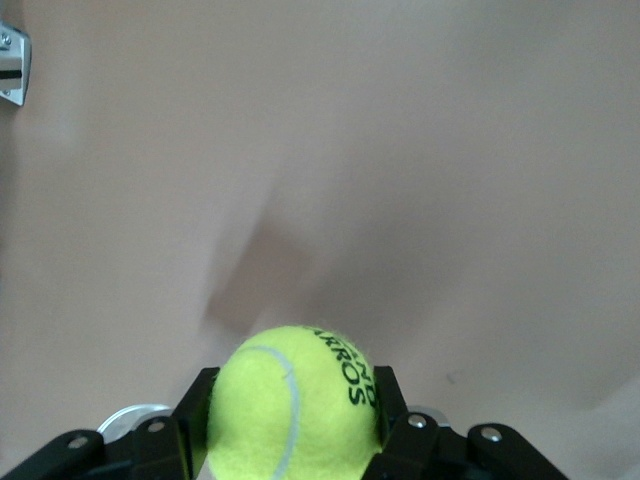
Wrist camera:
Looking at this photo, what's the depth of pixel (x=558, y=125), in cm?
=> The camera is 36.9cm from pixel (x=558, y=125).
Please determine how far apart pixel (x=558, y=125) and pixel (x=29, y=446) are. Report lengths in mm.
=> That's roughly 1091mm.
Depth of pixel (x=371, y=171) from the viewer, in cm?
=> I'd estimate 42.1cm.
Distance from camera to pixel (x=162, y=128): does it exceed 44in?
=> no
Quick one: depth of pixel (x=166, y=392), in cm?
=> It's 64.3cm away.
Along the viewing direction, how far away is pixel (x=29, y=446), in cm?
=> 80.5cm or so.
